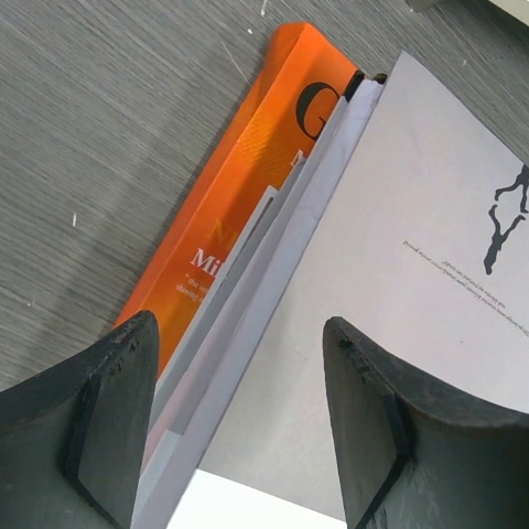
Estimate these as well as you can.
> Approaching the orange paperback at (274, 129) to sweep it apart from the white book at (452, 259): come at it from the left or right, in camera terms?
Right
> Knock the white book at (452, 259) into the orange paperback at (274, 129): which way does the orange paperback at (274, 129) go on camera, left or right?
Left
